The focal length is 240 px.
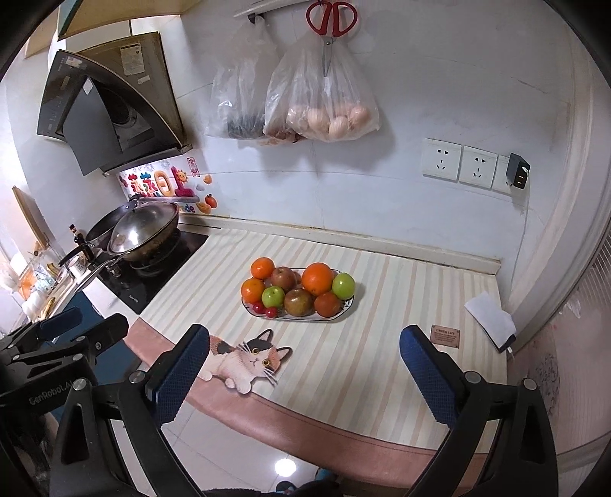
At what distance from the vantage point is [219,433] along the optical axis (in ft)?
3.058

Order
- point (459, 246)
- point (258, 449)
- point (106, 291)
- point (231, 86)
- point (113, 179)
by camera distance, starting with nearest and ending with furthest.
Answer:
1. point (231, 86)
2. point (459, 246)
3. point (106, 291)
4. point (258, 449)
5. point (113, 179)

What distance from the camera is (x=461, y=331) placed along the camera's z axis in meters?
0.435

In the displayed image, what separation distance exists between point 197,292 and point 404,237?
24.05 inches

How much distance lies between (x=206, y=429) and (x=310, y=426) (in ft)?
3.290

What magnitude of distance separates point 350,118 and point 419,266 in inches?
16.75

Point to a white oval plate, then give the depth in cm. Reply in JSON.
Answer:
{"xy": [345, 307], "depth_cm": 51.7}

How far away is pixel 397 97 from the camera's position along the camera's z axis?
37.0 cm

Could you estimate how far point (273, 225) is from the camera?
769 mm

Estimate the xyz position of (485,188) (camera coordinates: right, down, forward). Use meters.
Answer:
(0.415, -0.163, 0.406)

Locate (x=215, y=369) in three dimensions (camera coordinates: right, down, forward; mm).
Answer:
(-196, 244, 459)

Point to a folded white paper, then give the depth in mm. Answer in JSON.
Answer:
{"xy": [490, 319], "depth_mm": 418}

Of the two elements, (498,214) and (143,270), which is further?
(143,270)

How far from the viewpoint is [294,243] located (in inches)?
29.42

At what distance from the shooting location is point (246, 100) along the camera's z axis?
39.2 centimetres

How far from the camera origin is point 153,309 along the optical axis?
610 mm

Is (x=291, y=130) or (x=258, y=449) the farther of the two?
(x=258, y=449)

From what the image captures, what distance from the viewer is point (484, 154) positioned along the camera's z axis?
13.98 inches

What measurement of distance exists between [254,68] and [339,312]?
54.7 centimetres
